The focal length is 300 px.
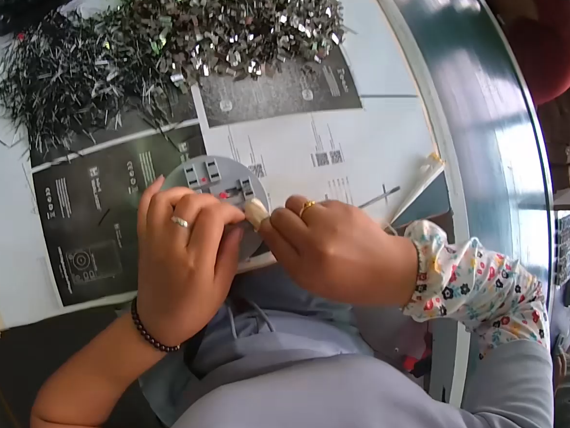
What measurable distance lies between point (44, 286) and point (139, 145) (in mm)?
173

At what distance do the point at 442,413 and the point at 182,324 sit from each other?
0.219 m

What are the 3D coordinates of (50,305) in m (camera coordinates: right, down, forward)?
(-0.232, 0.088, 0.219)

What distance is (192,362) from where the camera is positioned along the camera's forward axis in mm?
353

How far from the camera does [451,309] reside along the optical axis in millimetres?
227

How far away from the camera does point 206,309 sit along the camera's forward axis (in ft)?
0.726

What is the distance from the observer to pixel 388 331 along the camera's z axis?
4.855 ft

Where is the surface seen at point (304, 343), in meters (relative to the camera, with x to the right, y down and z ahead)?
(0.032, 0.172, 0.375)

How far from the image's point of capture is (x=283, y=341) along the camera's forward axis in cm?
36.9

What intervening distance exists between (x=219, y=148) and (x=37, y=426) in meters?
0.357

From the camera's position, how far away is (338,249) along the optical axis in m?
0.210

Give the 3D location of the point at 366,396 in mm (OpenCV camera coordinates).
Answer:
(67, 130, 185)

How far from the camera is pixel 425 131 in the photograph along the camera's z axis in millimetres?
362

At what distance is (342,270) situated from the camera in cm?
21.3

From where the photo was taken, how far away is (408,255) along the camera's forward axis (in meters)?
0.231
